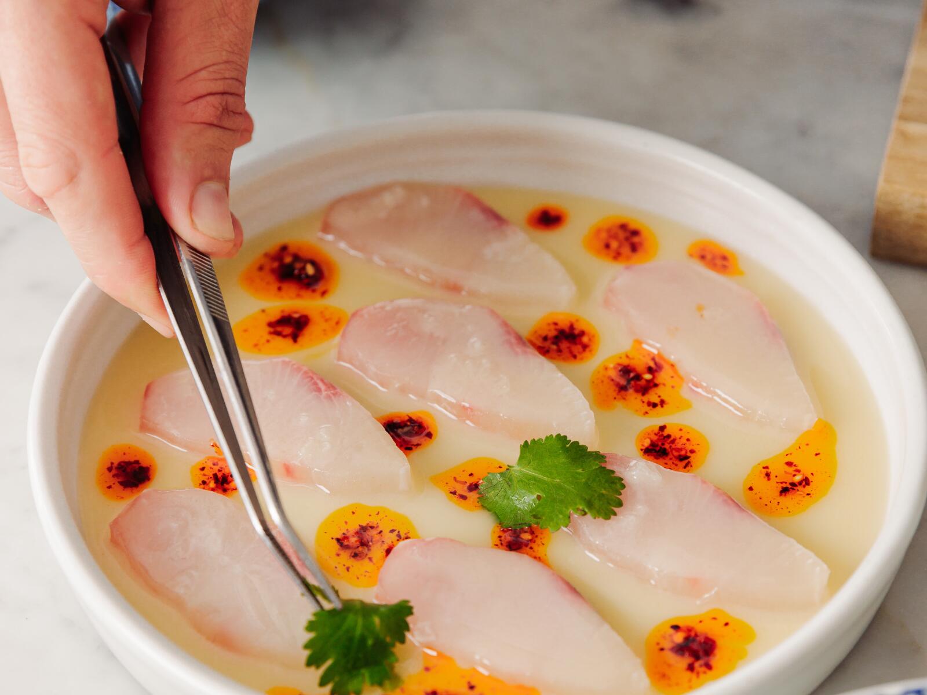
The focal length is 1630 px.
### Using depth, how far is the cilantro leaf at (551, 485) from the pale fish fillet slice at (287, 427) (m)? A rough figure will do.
0.06

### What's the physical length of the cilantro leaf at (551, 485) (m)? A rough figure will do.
0.03

